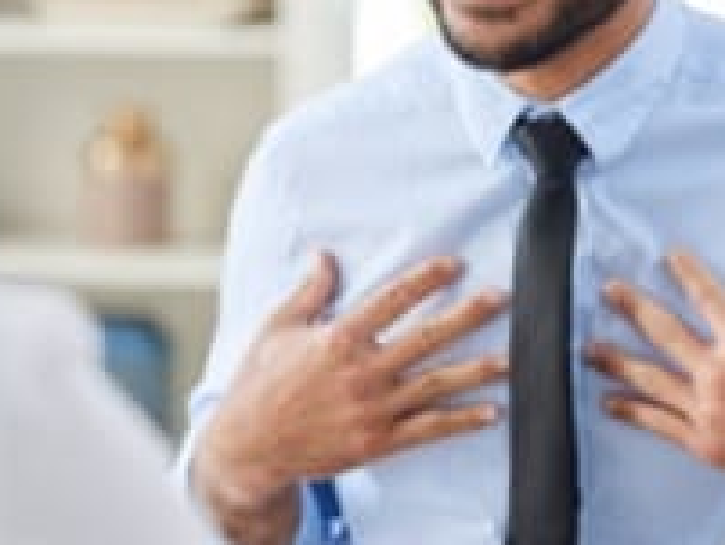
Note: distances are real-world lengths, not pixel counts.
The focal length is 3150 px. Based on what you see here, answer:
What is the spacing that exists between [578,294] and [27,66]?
288cm

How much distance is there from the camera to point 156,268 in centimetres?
441

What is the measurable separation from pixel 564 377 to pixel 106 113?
287cm

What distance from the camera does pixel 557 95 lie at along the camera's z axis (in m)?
2.04

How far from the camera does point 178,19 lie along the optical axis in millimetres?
4402

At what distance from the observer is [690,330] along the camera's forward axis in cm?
191

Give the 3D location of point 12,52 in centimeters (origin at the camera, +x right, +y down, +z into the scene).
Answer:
(-52, -33, 466)

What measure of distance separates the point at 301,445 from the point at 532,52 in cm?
35

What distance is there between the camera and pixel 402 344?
1.81 metres

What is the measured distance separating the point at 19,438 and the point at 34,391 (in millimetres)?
12

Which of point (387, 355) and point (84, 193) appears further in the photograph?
point (84, 193)

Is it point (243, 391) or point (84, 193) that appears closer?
point (243, 391)

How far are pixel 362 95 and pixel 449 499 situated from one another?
304 millimetres

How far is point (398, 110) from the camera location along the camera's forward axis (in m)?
2.11

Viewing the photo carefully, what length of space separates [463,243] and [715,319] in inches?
10.7

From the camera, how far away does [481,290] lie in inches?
78.4

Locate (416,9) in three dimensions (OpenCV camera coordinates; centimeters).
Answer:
(8, -38, 456)

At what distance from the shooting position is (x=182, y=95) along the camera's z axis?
15.2ft

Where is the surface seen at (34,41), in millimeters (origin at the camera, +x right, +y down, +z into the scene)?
(-461, -324, 4435)

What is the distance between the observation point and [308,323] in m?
1.92
